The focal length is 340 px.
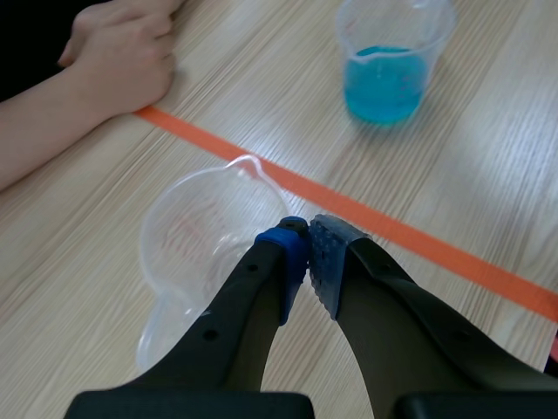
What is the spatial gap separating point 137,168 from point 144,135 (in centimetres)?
4.3

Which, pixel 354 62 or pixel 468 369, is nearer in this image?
pixel 468 369

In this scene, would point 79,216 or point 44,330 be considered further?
point 79,216

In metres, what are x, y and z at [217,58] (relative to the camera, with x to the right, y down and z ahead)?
(-0.078, -0.193, 0.416)

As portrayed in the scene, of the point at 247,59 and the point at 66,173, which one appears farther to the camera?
the point at 247,59

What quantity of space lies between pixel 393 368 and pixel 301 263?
43mm

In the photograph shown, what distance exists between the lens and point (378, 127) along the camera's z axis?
1.083ft

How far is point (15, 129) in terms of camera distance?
1.095 ft

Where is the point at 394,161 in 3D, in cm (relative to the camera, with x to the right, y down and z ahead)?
(10.2, -4.9, 30.9)

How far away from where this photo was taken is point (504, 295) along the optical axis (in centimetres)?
24.3

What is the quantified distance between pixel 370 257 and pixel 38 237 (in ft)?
1.15

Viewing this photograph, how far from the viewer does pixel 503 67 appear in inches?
13.56

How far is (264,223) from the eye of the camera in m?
0.30

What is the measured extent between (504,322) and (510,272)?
0.04 m

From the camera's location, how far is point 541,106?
12.44 inches

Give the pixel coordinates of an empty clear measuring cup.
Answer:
(200, 234)

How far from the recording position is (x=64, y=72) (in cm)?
35.0

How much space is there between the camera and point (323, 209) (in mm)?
297
